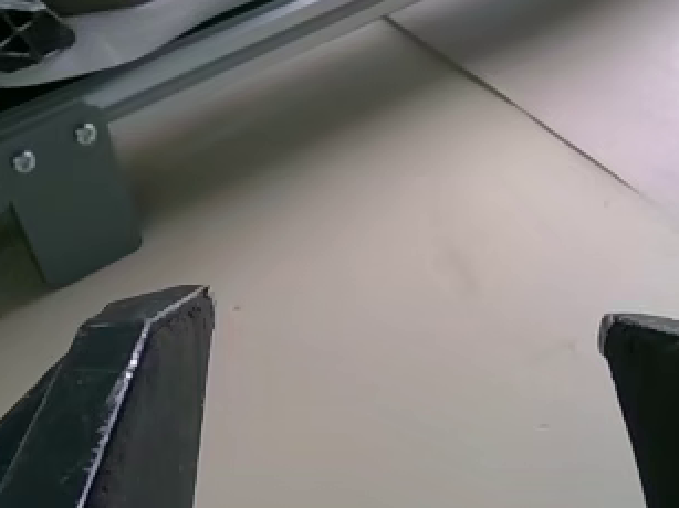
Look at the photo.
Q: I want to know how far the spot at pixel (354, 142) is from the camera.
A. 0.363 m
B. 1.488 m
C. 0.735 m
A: A
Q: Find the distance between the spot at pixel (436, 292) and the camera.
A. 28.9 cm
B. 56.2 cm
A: A
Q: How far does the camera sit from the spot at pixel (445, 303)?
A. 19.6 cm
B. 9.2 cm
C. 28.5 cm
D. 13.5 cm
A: C
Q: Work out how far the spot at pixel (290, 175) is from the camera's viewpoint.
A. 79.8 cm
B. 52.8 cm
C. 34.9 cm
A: C
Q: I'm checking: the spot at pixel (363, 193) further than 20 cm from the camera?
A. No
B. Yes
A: B
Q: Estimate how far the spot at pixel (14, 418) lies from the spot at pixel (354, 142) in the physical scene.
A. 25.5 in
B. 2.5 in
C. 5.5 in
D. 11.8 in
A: D
